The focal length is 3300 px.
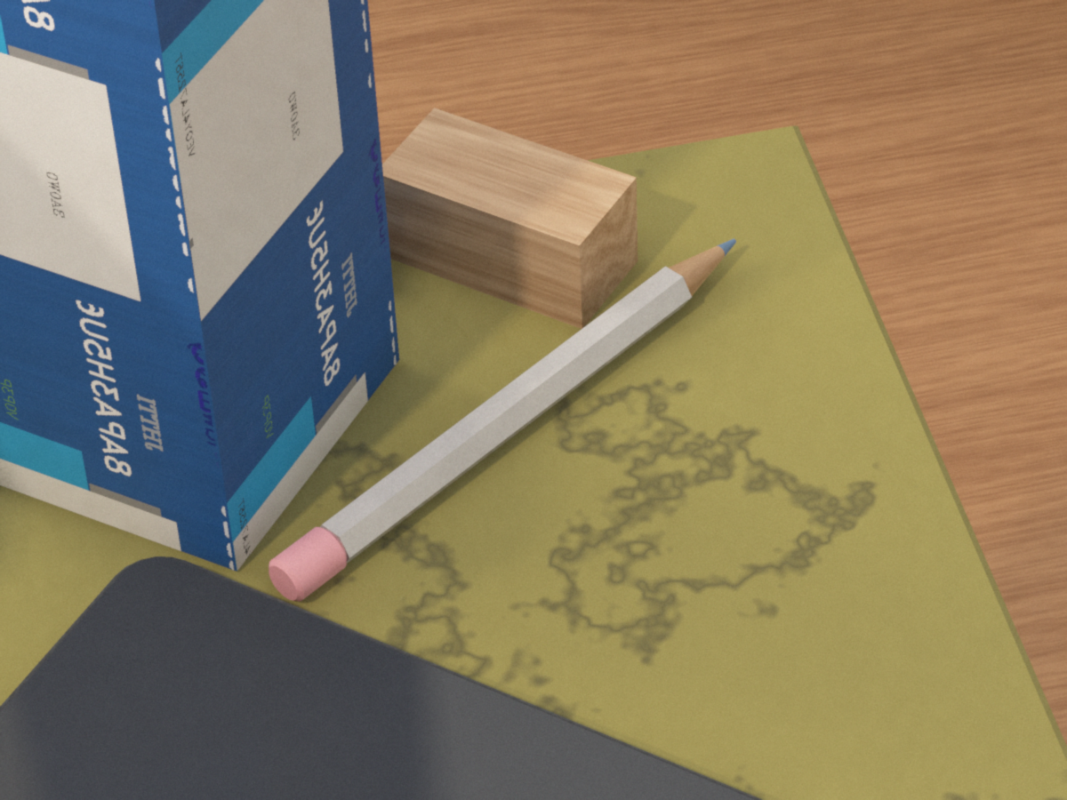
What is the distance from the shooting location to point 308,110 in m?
0.67

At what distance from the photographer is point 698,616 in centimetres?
69.5

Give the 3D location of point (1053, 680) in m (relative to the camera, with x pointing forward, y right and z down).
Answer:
(1.467, 0.231, 0.125)

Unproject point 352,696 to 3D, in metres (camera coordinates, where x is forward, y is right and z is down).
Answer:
(0.672, -0.037, 0.060)

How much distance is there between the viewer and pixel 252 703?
67.1cm

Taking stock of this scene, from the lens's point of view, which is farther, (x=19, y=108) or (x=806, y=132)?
(x=806, y=132)

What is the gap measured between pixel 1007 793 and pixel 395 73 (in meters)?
1.18

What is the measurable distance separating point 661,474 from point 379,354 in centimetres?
7.0

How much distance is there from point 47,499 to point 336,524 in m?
0.07

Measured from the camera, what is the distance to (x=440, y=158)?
0.77 m

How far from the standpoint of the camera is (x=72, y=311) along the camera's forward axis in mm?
674

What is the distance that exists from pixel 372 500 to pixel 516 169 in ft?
0.32

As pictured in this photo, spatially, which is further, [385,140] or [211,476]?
[385,140]

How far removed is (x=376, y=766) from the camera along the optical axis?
658 mm

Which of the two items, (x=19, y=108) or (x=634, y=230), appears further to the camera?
(x=634, y=230)

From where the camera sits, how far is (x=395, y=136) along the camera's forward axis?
175.4 centimetres

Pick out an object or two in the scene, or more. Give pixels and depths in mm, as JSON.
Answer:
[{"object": "block", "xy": [510, 217], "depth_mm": 749}]

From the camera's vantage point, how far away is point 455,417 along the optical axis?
740mm
